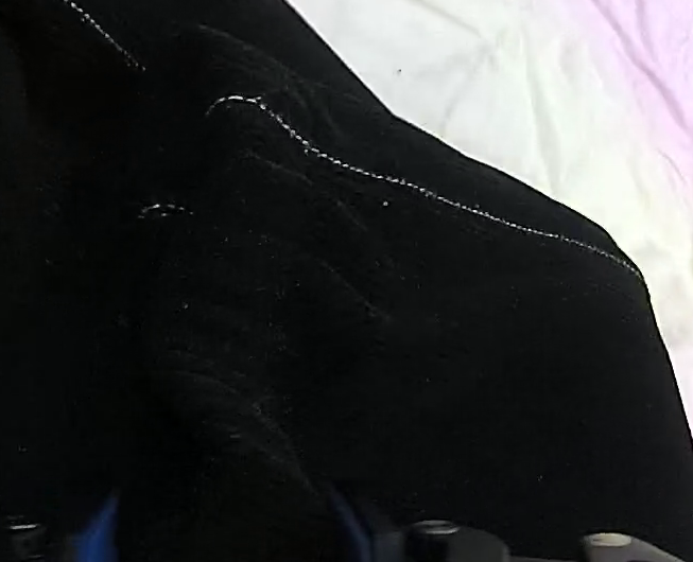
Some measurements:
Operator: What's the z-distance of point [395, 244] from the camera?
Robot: ~17.6 cm
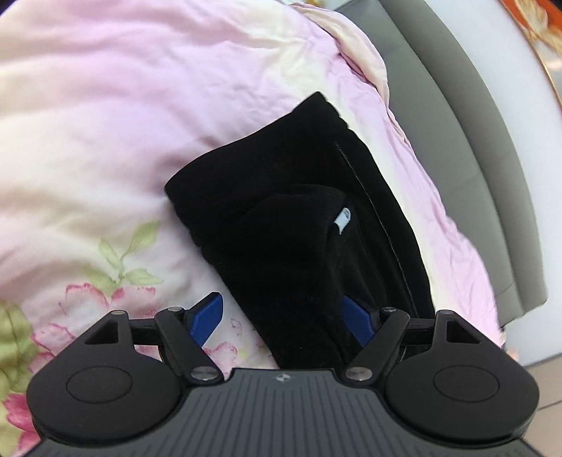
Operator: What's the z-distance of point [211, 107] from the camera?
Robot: ~24.8 cm
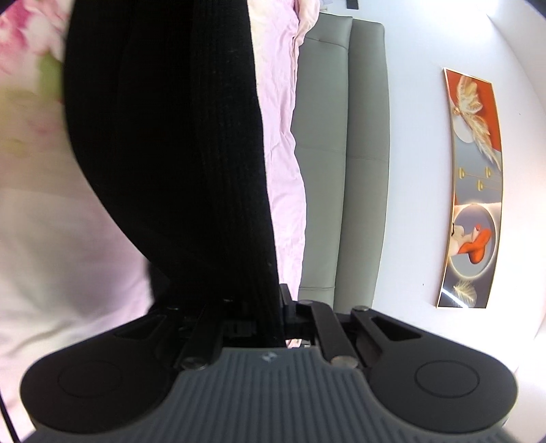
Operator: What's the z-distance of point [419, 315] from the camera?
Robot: ~103.6 cm
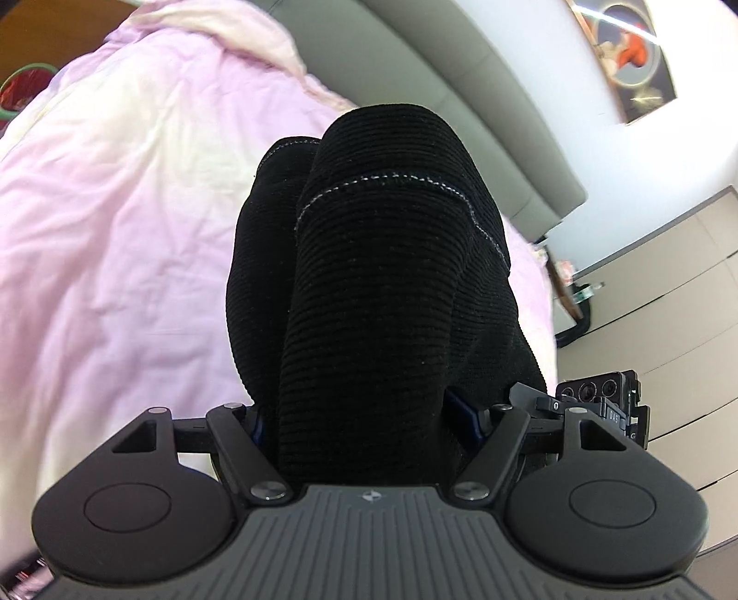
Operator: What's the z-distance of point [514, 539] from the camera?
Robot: ~4.6 cm
